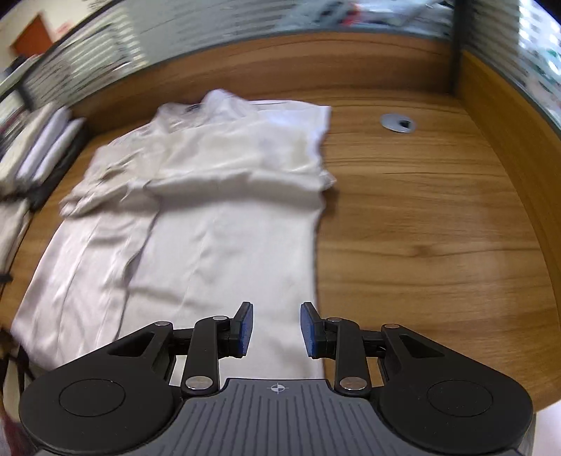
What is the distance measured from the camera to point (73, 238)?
14.38 inches

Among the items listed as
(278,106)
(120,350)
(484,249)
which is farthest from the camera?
(278,106)

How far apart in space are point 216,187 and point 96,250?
0.211 metres

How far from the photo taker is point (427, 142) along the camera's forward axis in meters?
0.339

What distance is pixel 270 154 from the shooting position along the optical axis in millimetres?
362

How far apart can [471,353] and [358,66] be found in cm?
51.4

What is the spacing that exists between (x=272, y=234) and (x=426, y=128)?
31.7cm

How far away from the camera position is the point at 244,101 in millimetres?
454

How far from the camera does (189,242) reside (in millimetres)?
307

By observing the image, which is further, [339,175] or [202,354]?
[339,175]

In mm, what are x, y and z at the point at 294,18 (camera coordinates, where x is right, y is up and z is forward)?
(33, 426, 365)

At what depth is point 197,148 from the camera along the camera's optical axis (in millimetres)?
425

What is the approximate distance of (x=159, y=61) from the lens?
1.475 feet

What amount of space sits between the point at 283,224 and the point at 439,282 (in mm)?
179

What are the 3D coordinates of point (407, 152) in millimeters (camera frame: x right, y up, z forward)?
(188, 130, 332)

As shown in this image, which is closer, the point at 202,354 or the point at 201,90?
the point at 202,354

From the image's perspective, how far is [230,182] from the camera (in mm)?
316

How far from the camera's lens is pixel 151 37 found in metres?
0.397

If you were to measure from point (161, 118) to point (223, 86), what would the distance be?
153 millimetres

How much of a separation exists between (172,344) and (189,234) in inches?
9.81

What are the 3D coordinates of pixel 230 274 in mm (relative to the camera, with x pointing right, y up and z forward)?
(-49, -33, 275)

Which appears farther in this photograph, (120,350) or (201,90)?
(201,90)

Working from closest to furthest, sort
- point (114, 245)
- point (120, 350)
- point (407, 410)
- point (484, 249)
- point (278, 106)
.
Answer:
1. point (407, 410)
2. point (120, 350)
3. point (484, 249)
4. point (114, 245)
5. point (278, 106)
